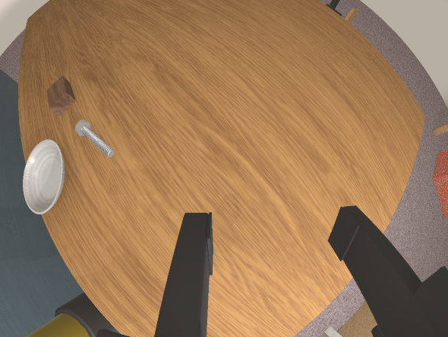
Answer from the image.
**Question:** If the end effector should aim straight at the bolt, what in-plane move is needed? Roughly is fine. Reply in plain English.
**Answer:** The lateral and vertical move bringing the gripper in line with the bolt is 18 cm left and 1 cm up.

**Question:** By how much, and which way, is the bowl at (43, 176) off to the side of the gripper? Roughly is fine. Reply in plain English.
**Answer:** The arm's lateral step to align the jaws with the bowl is 31 cm left.

**Question:** Which ways, and how much each, should the gripper shift so its fingertips land on the spot at (144, 314)? Roughly is fine. Reply in plain English.
**Answer:** The arm brings its fingertips to the spot at (144, 314) by translating the gripper 13 cm left, 18 cm down and 2 cm forward.

**Question:** quick check: the block left or right of the tool tip
Reply in plain English.
**Answer:** With respect to the fingers, the block is located on the left.

**Question:** How deep is the block relative to the fingertips, in the gripper's pointing direction? Roughly is fine. Reply in plain English.
**Answer:** Along the gripper's pointing direction, the block lies ahead of the fingertips by 16 cm.

**Question:** How far do I need to slide sideways to line up with the spot at (341, 268)? Roughly is fine. Reply in plain English.
**Answer:** The lateral move that lines the hand up with the spot at (341, 268) is 15 cm right.

**Question:** Estimate how much forward motion is left before the fingertips come level with the bowl. Roughly is fine. Reply in plain English.
**Answer:** For the fingertips to be even with the bowl, the arm must advance 11 cm.

